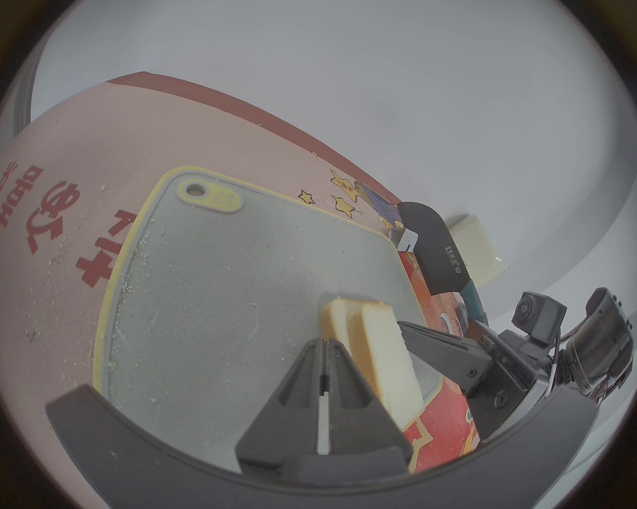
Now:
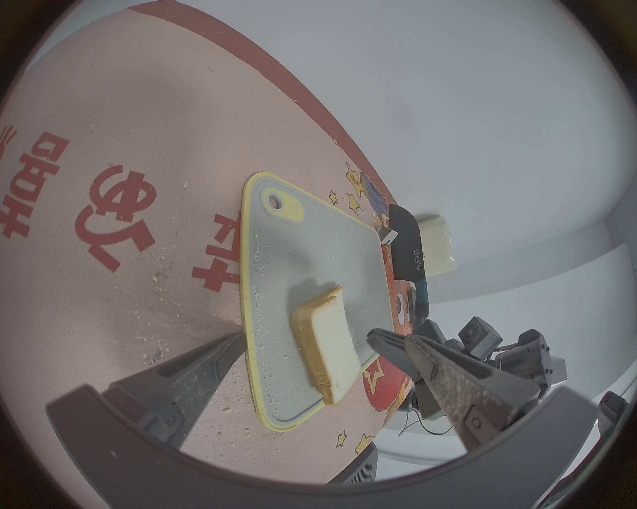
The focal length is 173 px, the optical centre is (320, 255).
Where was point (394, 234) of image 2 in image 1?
[413, 236]
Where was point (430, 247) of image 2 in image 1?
[470, 252]
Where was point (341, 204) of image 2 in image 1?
[320, 204]
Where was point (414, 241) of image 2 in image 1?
[442, 239]
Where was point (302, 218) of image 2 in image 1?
[239, 212]
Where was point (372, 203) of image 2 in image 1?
[376, 209]
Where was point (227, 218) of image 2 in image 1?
[129, 213]
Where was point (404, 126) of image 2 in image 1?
[388, 122]
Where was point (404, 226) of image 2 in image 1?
[423, 223]
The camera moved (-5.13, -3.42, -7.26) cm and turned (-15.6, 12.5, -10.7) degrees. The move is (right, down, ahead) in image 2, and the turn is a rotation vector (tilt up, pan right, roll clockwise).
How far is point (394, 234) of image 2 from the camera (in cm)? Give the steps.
Same point in image 1: (413, 236)
Lens distortion: too large to triangulate
Depth ≈ 32.3 cm
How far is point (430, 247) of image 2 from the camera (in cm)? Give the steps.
Same point in image 1: (470, 252)
Lens distortion: too large to triangulate
Depth ≈ 63.4 cm
